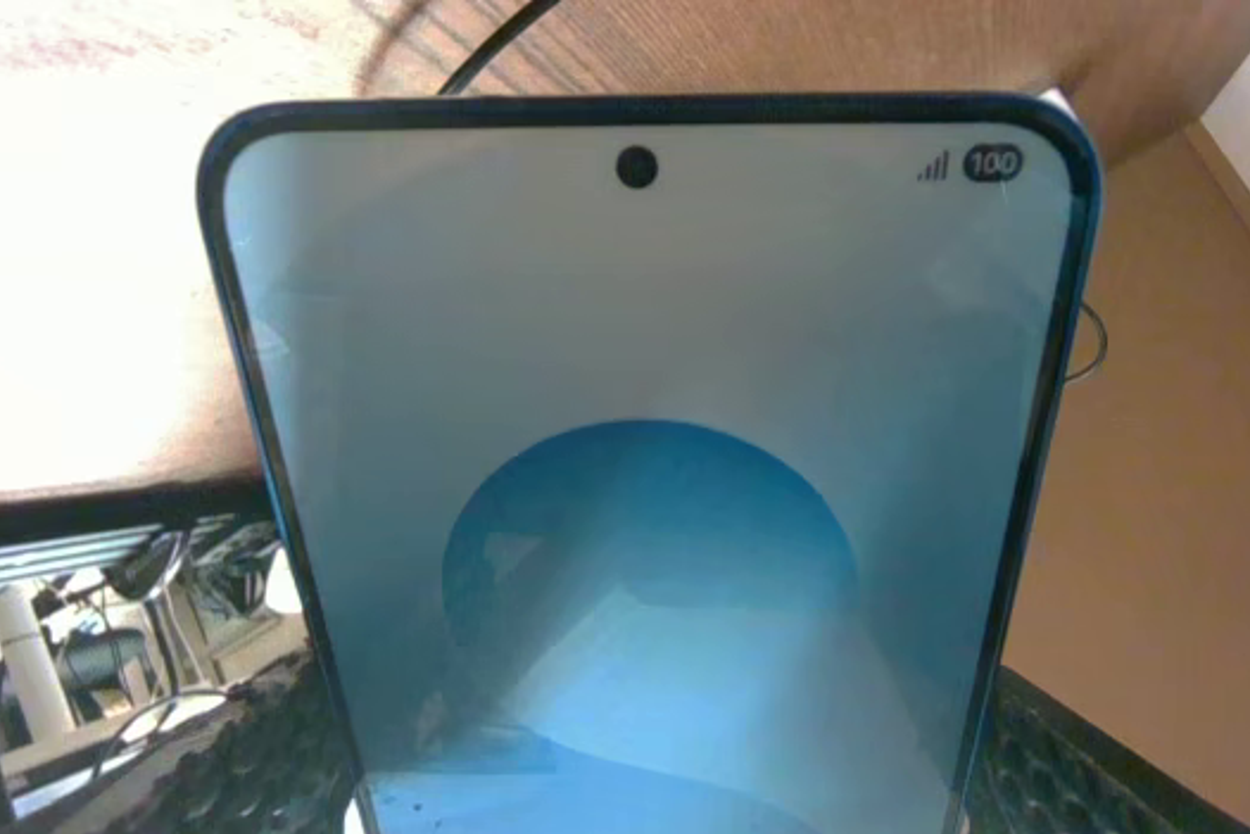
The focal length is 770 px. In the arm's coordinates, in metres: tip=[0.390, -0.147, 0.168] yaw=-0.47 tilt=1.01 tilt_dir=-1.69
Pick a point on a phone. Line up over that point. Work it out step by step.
Phone: pixel (652, 333)
Where the gripper would land: (663, 702)
Offset right in the picture ~ 0.016 m
Offset up in the picture ~ 0.035 m
Picture right, in the arm's axes = (cos(yaw), sin(yaw)) = (cos(-0.47), sin(-0.47)) = (0.892, -0.453)
Picture up, in the arm's axes = (-sin(yaw), cos(yaw)) = (0.453, 0.892)
Move = offset right * picture right + offset up * picture up = 0.016 * (0.892, -0.453) + 0.035 * (0.453, 0.892) = (0.030, 0.024) m
Target = tip + move = (0.390, -0.147) + (0.030, 0.024) = (0.420, -0.123) m
Length of the move = sqrt(0.030**2 + 0.024**2) = 0.038 m
Lined up already (within 0.02 m)? 0.038 >= 0.02, so no
